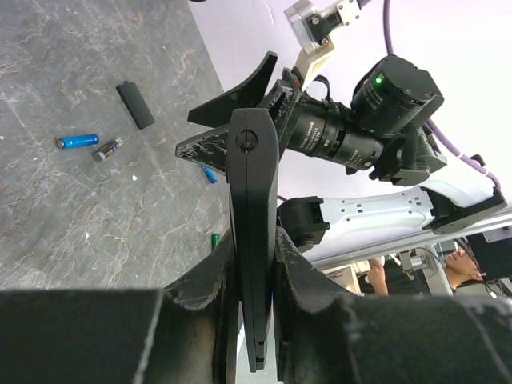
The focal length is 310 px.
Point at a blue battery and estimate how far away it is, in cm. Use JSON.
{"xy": [84, 140], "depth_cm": 28.8}
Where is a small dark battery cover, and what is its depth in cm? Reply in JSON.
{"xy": [129, 91], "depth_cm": 38.5}
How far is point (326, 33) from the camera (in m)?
0.277
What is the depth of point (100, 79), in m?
0.349
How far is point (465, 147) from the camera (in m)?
0.753
